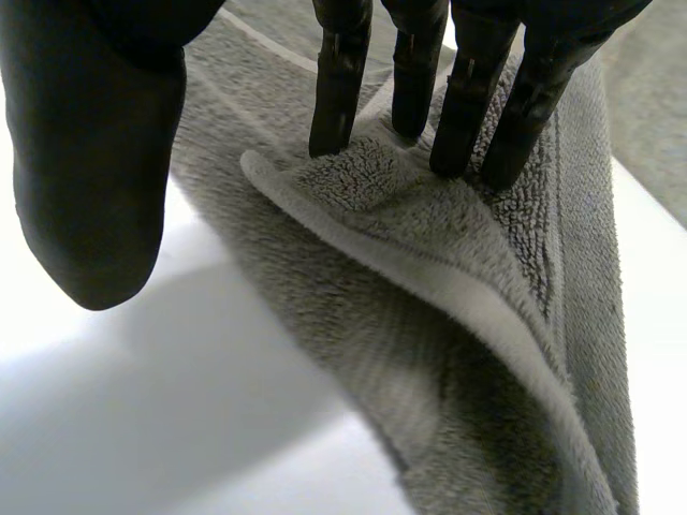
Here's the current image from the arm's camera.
the spot at (644,27) depth estimate: 56.9 centimeters
the spot at (682,127) camera distance: 55.4 centimeters
farther from camera (the spot at (634,171) vs the spot at (681,309)): The spot at (634,171)
distance from camera to the spot at (610,92): 60.8 centimeters
closest between the spot at (661,222) and the spot at (663,290): The spot at (663,290)
the spot at (663,290) / the spot at (681,309) distance: 2.5 centimeters
